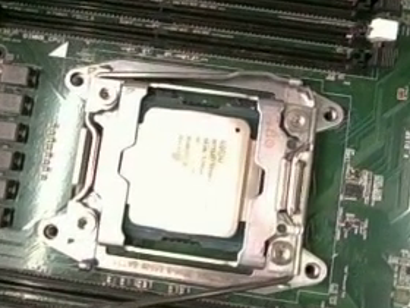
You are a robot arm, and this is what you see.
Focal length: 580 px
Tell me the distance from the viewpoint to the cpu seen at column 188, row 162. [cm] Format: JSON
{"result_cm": 20.4}
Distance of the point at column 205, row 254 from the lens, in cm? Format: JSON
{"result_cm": 20.8}
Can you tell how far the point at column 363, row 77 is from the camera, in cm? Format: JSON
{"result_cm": 21.3}
